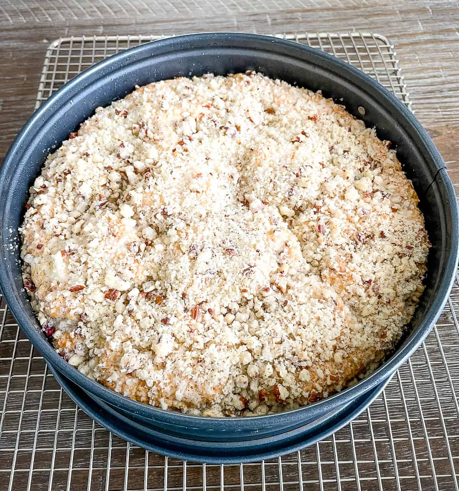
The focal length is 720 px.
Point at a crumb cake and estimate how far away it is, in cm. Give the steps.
Position in the image: (223, 245)
Edges: (23, 242), (426, 251)
Apparent size = √((426 − 23)² + (251 − 242)²) = 403 px
Physical size ≈ 22.3 cm
Depth = focal length × physical size / apparent size = 720 × 22.3 / 403 = 39.8 cm
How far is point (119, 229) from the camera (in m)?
0.395
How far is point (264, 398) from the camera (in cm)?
37.1
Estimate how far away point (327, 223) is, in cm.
40.3
